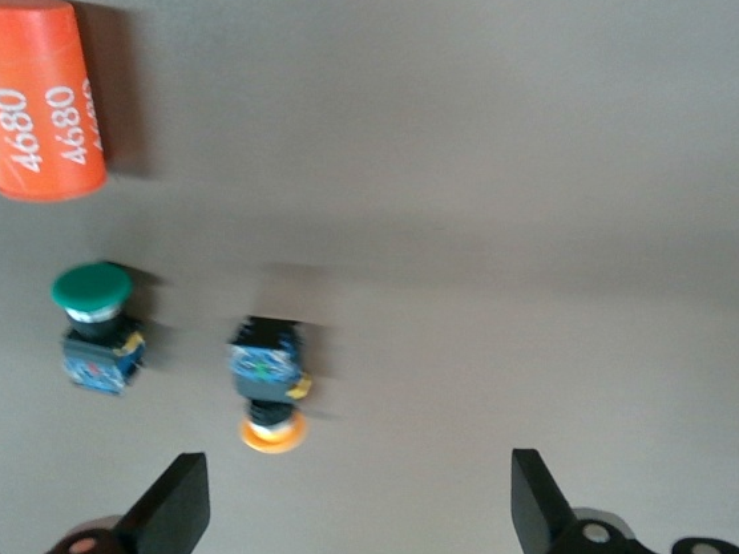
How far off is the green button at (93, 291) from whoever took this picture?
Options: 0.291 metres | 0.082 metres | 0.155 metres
0.291 metres

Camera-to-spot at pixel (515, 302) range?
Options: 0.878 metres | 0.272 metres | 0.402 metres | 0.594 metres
0.272 metres

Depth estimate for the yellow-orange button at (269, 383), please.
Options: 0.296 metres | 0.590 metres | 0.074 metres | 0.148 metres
0.296 metres

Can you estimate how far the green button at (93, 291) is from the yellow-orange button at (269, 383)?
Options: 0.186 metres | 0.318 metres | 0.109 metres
0.109 metres

